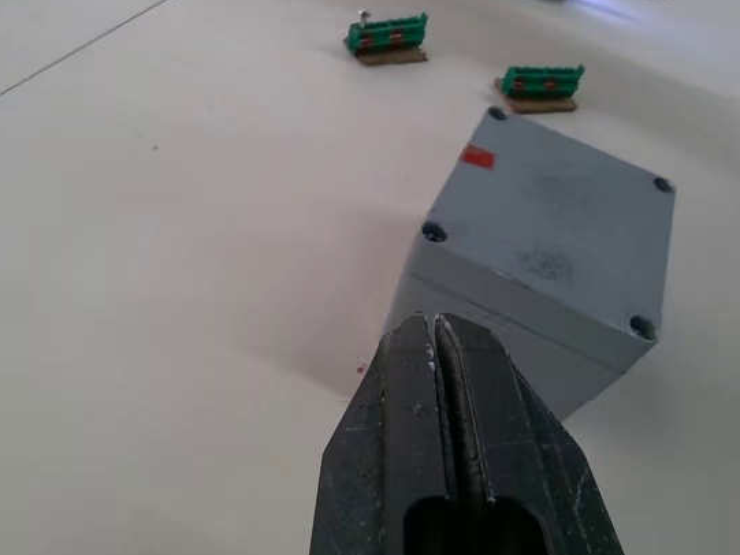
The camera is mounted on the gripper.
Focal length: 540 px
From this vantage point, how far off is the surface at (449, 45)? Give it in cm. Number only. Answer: 29.8
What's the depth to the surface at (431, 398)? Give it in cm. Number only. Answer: 6.7
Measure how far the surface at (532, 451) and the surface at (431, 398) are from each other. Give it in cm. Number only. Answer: 1.4
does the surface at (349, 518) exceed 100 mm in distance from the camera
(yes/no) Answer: no
